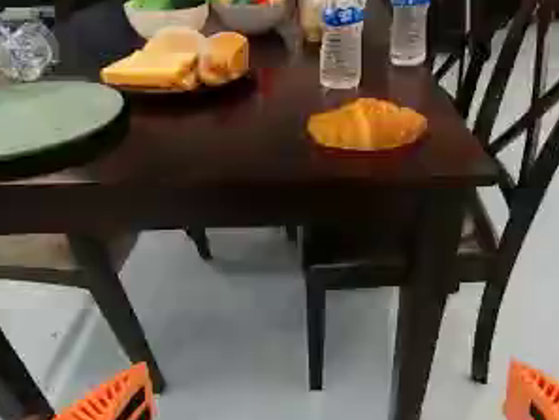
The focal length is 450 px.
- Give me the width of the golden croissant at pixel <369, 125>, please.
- 6.2 centimetres
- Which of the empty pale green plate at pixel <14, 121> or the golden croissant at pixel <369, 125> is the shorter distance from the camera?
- the golden croissant
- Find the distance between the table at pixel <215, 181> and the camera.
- 48.9 centimetres
